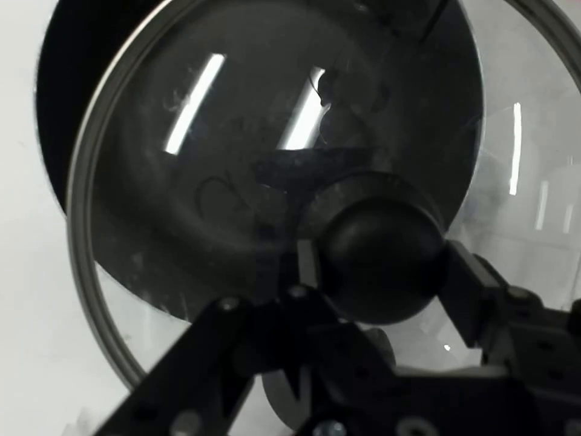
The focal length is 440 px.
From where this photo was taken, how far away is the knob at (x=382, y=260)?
0.159 m.
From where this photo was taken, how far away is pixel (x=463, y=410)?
0.086 m.
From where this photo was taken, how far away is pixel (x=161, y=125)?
0.206 m.
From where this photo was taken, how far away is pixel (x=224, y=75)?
0.202 m.
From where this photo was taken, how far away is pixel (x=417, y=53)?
0.205 m.
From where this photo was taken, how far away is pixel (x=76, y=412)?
0.410 m.
